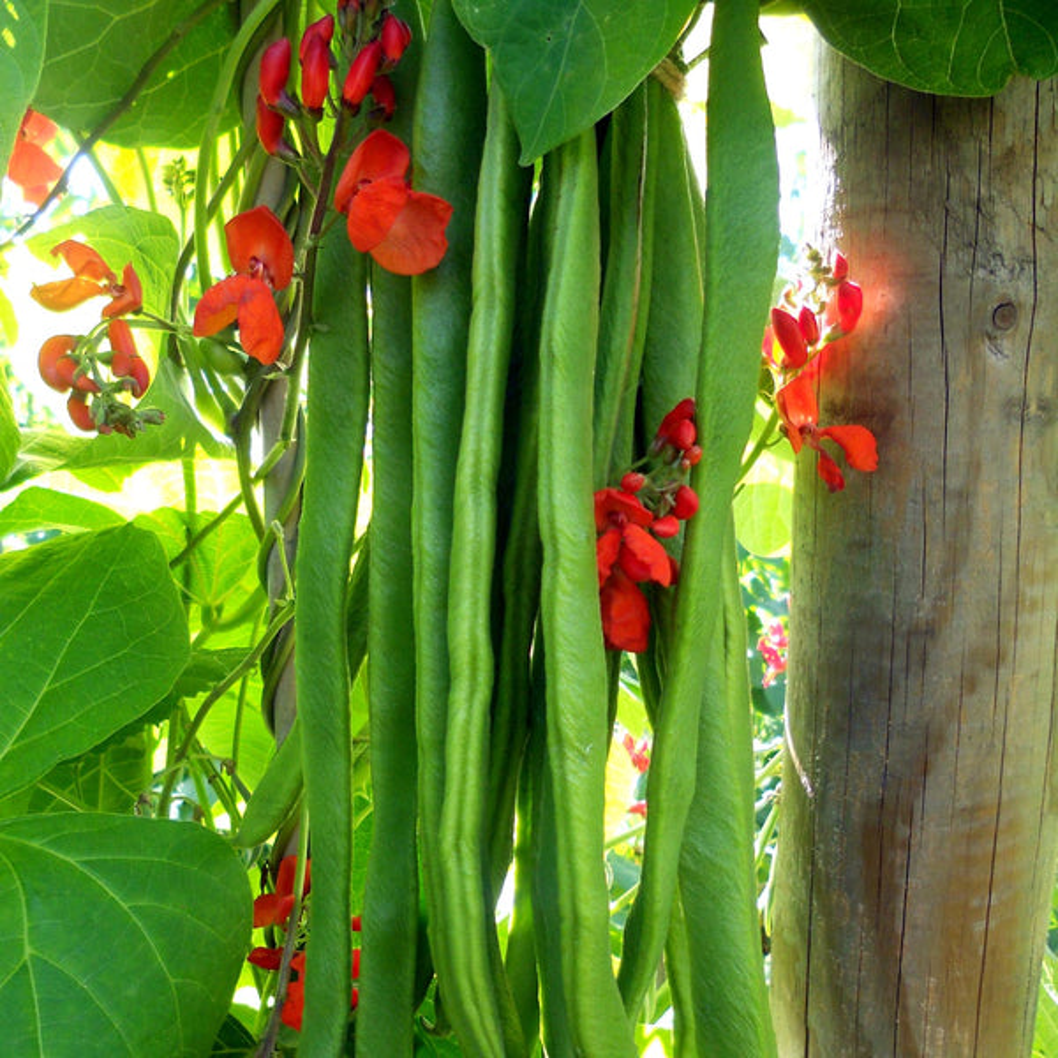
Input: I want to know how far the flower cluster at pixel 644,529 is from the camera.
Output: ~50 cm.
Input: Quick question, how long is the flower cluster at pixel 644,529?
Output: ~7 cm.
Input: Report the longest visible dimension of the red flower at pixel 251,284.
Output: ~4 cm.
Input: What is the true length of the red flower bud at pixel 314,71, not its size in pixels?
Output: ~2 cm.
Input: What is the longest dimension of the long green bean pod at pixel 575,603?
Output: ~24 cm.
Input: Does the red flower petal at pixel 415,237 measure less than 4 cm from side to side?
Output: Yes.
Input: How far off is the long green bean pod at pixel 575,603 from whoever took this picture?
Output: ~48 cm.
